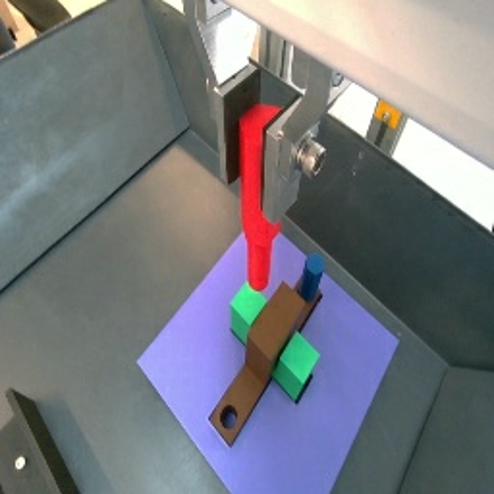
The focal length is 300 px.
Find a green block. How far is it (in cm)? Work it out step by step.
Location: (294, 369)
Opposite edges: (283, 387), (308, 344)
Size in pixels = √((308 − 283)² + (387 − 344)²) = 50 px
True size ≈ 5.2 cm
Distance from the camera = focal length × true size / size in pixels = 300 × 5.2 / 50 = 31.2 cm
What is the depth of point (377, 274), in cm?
43.7
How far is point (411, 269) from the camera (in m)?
0.390
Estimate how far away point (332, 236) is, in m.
0.467
